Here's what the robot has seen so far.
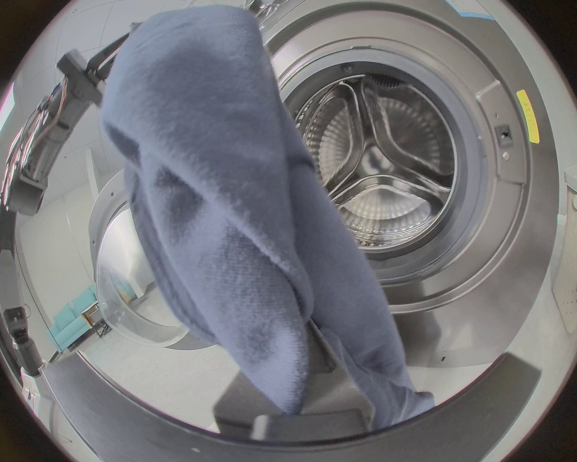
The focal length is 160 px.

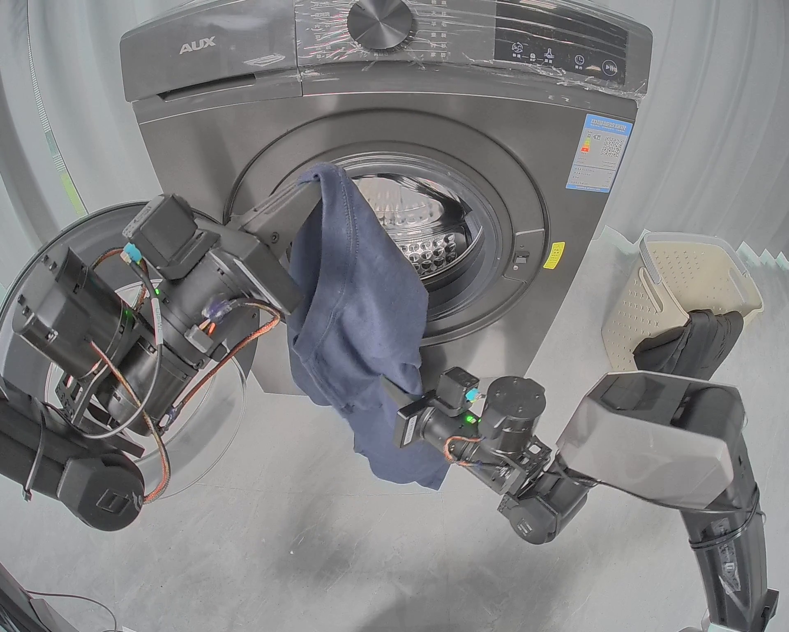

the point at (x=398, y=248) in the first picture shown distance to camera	23.5 centimetres
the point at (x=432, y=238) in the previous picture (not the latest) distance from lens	18.2 centimetres
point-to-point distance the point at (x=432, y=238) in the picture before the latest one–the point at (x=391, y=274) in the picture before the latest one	8.4 centimetres
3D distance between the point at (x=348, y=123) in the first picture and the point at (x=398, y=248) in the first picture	36.9 centimetres
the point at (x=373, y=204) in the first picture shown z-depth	44.4 centimetres
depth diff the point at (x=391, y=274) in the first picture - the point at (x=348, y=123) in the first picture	-17.8 centimetres
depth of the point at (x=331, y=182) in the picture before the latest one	50.0 centimetres
